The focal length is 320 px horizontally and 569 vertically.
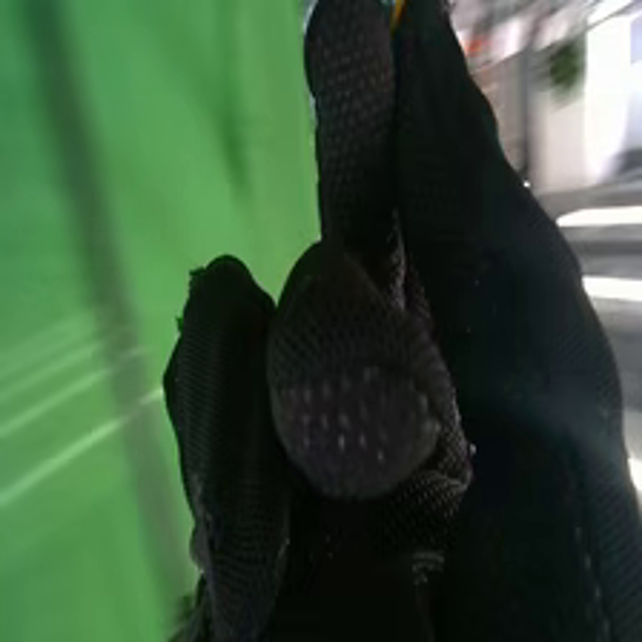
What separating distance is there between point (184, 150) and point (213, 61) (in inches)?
8.22

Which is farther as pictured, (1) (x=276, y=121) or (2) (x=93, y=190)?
(1) (x=276, y=121)

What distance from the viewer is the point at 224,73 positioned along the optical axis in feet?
3.821

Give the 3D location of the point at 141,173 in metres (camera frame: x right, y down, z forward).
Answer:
(-0.569, -0.255, 1.004)

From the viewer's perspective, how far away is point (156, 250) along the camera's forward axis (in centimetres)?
104.8

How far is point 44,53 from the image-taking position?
2.628 ft

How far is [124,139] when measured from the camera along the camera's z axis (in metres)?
0.961

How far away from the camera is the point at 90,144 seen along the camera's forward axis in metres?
0.897

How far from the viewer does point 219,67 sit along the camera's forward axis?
114.9 cm

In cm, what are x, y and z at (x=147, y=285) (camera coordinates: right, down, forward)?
(-56.5, -6.0, 103.0)

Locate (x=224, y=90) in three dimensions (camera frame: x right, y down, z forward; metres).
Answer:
(-0.360, -0.467, 1.170)

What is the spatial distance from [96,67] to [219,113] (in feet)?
1.231

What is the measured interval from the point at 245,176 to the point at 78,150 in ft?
1.696

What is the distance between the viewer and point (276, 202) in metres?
1.311

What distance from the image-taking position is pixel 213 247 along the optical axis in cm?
117.8

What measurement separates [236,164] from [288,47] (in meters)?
0.341

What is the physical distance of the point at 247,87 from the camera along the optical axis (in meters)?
1.211

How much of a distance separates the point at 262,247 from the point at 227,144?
0.251 m

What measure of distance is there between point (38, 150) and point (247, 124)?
0.625m

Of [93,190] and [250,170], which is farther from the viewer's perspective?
[250,170]
